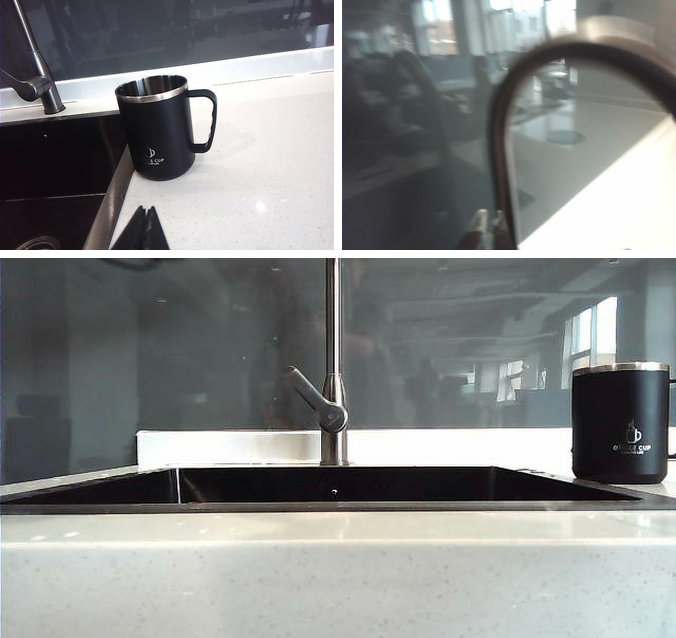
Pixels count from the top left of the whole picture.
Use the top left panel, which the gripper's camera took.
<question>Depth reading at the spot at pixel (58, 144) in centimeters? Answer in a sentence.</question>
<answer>The camera sees the spot at pixel (58, 144) at a depth of 51.7 centimetres.</answer>
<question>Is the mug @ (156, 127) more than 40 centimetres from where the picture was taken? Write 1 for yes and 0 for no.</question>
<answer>0</answer>
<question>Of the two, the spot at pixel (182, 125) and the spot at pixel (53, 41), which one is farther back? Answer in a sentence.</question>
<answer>From the camera's viewpoint, the farther of the spot at pixel (182, 125) and the spot at pixel (53, 41) is the spot at pixel (53, 41).</answer>
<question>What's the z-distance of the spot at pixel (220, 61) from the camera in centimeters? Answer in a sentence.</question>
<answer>The distance between the lens and the spot at pixel (220, 61) is 58.5 centimetres.</answer>
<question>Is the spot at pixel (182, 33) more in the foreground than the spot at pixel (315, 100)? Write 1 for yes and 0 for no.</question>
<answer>0</answer>
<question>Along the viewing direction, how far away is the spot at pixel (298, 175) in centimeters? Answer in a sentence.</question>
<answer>The spot at pixel (298, 175) is at a depth of 26.4 centimetres.</answer>
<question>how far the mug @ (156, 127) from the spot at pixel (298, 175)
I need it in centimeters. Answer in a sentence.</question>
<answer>Taking depth into account, the mug @ (156, 127) and the spot at pixel (298, 175) are 16.6 centimetres apart.</answer>
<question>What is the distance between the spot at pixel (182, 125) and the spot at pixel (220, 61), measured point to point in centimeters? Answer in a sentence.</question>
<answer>The real-world distance between the spot at pixel (182, 125) and the spot at pixel (220, 61) is approximately 37.4 centimetres.</answer>
